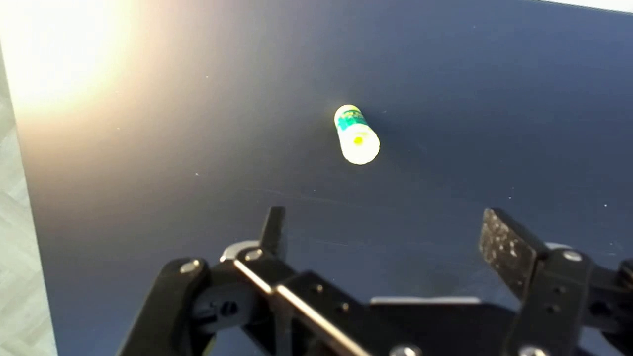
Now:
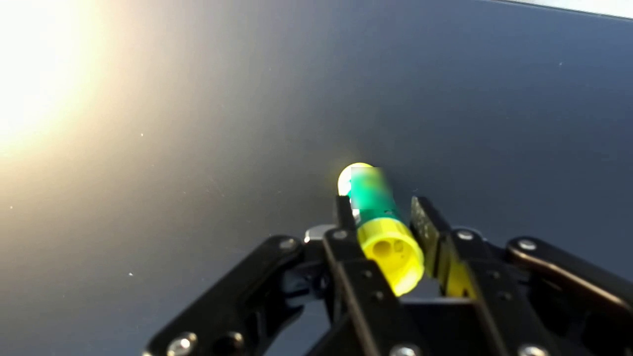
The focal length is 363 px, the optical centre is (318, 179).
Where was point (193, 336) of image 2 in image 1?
on the gripper
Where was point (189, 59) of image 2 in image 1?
[237, 25]
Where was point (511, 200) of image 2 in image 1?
[446, 118]
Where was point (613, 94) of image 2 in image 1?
[508, 45]
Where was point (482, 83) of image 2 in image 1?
[425, 39]
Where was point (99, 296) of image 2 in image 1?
[174, 191]
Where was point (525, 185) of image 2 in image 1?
[455, 107]
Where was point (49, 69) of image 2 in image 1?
[145, 33]
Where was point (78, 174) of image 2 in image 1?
[163, 105]
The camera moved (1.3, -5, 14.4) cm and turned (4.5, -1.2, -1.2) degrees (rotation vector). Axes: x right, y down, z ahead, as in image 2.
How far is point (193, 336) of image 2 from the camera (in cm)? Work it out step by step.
Match in image 1: it moves with the camera, so can't triangulate
Depth by eye: about 8.2 cm
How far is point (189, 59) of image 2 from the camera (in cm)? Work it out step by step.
Match in image 1: (237, 25)
Lens distortion: small
Without the rotation = (237, 25) rotated by (-4.5, 1.2, 1.2) degrees = (250, 57)
Disparity in x = 250 - 189 = 61 px
Pixels from centre = 250 - 318 = -68 px
Depth = (focal length * move right - pixels from centre * move ahead) / disparity = (363 * 1.3 - (-68) * 14.4) / 61 = (471.9 - (-979.2)) / 61 = 1451.1 / 61 = 23.8 cm
